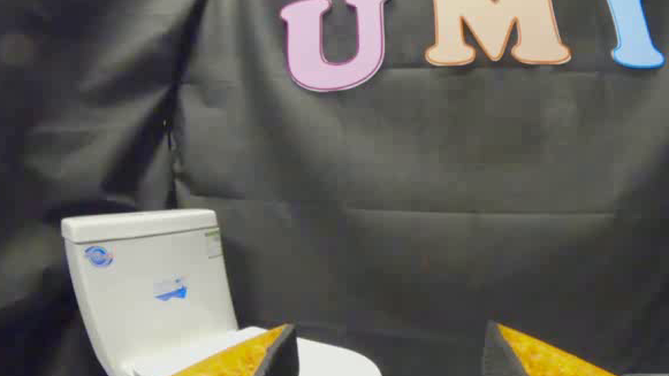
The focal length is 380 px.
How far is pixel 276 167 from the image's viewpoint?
1.007m

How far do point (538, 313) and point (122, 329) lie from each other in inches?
37.78

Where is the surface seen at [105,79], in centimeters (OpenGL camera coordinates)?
(-66.0, 33.6, -87.8)

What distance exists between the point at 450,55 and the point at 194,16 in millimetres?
862

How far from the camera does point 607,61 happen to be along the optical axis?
75.2 centimetres

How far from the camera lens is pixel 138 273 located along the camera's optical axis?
650 millimetres

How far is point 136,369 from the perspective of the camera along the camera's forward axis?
0.560m

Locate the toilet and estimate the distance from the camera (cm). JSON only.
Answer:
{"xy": [151, 299], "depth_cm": 66.0}

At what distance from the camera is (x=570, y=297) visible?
2.618ft

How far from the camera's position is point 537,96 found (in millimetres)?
810

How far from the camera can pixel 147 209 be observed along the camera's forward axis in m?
0.959

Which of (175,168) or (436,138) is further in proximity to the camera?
(175,168)

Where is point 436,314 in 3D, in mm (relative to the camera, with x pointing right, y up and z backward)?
(249, -371, -882)

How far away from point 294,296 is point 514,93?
84.2 cm

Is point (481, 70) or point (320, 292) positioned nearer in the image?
point (481, 70)

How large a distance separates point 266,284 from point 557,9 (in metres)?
1.198

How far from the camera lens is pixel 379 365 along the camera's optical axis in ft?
3.038
